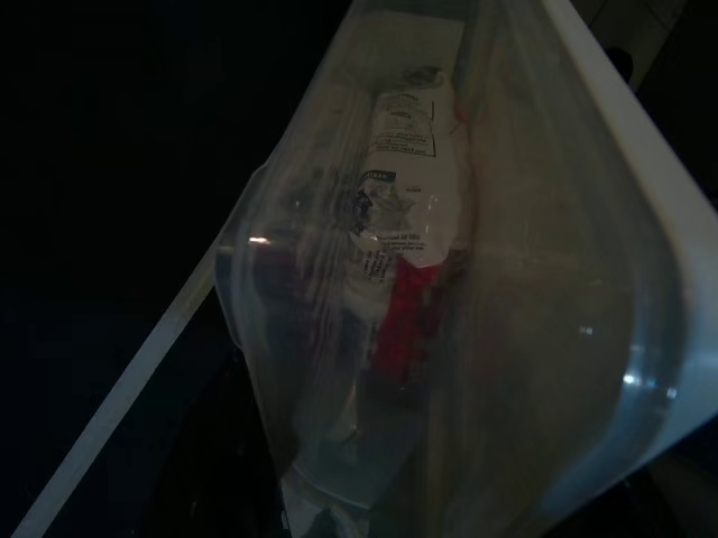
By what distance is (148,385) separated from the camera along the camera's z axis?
59.6 cm

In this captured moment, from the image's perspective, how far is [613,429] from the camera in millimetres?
100

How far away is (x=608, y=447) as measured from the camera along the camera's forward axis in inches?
3.94

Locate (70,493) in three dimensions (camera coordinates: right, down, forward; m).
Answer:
(-0.360, 0.280, 0.564)

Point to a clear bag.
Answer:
[393, 335]

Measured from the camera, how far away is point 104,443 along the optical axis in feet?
1.90

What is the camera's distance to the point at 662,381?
95 mm

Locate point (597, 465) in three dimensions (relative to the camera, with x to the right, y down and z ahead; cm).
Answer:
(5.4, 4.4, 10.2)

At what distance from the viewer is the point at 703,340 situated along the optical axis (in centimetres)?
9.0

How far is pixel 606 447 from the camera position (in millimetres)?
101

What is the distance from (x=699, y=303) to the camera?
8.9 cm

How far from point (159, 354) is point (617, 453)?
60.0cm

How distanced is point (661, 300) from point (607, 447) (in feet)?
0.11
